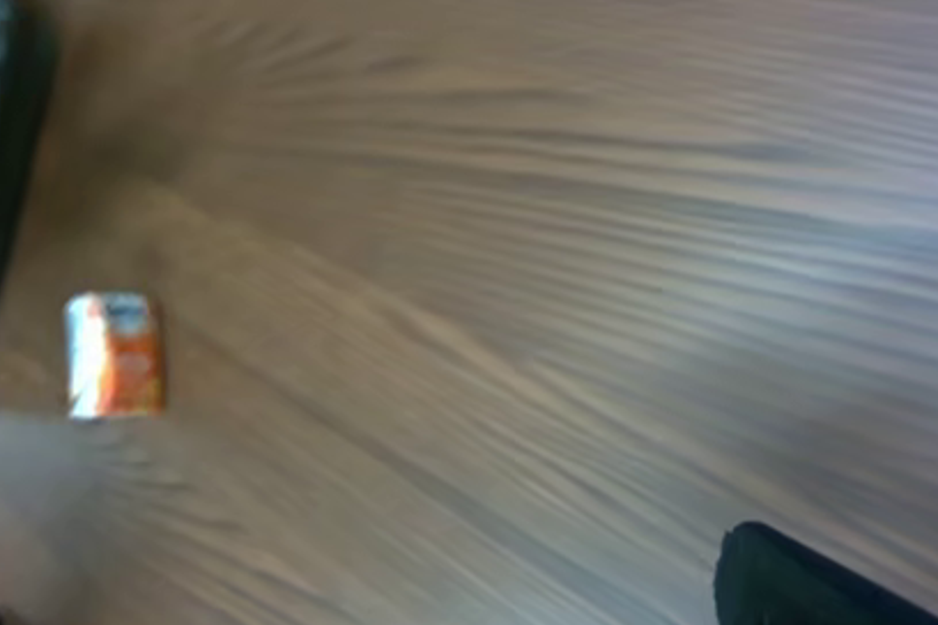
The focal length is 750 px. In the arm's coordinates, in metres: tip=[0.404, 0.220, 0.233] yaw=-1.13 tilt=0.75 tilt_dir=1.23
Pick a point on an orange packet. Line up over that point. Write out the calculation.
Orange packet: at (116, 348)
Where the gripper would land: (700, 412)
Error right in the image ≈ -0.318 m
Error up in the image ≈ 0.022 m
Image right, in the arm's axes = (cos(yaw), sin(yaw)) = (cos(-1.13), sin(-1.13)) = (0.427, -0.904)
Image up, in the arm's axes = (-sin(yaw), cos(yaw)) = (0.904, 0.427)
Move = error right × image right + error up × image up = -0.318 × (0.427, -0.904) + 0.022 × (0.904, 0.427) = (-0.116, 0.297) m
Goal = tip + move = (0.404, 0.220) + (-0.116, 0.297) = (0.288, 0.517) m
Length of the move = √((-0.116)² + 0.297²) = 0.319 m
Lined up before moving (within 0.02 m)? 0.319 ≥ 0.02, so no
